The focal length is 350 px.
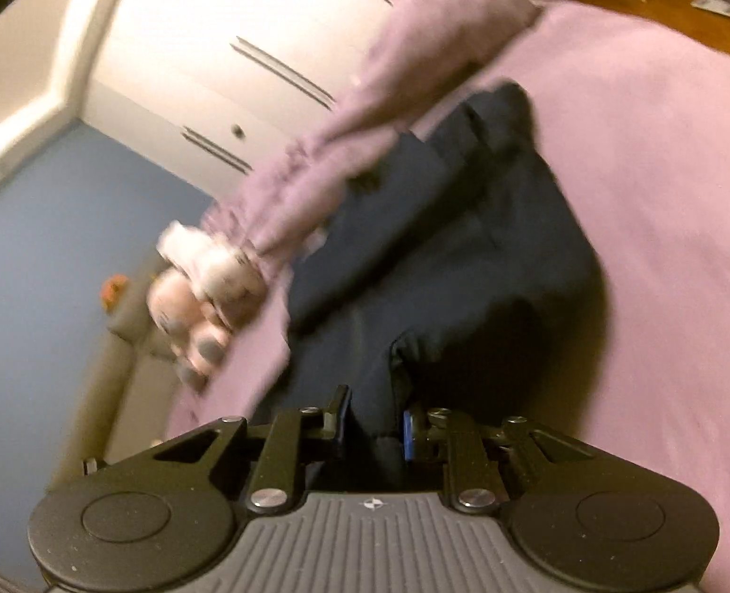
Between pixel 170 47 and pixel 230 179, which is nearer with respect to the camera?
pixel 170 47

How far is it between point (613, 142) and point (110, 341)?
200.6 cm

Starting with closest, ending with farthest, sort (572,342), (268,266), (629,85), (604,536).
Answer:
(604,536) < (572,342) < (629,85) < (268,266)

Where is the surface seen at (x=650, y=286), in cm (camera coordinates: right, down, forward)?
(17.8, -0.9, 16.7)

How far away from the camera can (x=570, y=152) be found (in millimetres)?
284

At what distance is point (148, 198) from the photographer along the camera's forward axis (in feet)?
7.423

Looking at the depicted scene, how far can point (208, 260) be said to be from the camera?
1011mm

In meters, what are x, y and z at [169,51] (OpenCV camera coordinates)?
(-1.339, -1.687, 1.690)

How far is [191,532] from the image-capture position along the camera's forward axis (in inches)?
1.66

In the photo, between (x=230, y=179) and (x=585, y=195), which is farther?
(x=230, y=179)

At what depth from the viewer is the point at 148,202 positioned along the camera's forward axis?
2254mm

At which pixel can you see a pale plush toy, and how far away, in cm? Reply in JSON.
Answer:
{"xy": [203, 284], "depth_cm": 99.3}

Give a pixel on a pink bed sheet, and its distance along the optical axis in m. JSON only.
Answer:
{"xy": [652, 190], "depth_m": 0.187}

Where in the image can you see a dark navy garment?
(463, 256)

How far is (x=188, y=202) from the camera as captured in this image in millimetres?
2482

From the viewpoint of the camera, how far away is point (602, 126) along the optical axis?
0.843ft

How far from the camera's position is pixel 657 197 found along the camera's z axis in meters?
0.181

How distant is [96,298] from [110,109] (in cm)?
156.8

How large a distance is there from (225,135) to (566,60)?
2408 millimetres

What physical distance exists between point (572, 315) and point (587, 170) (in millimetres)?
160
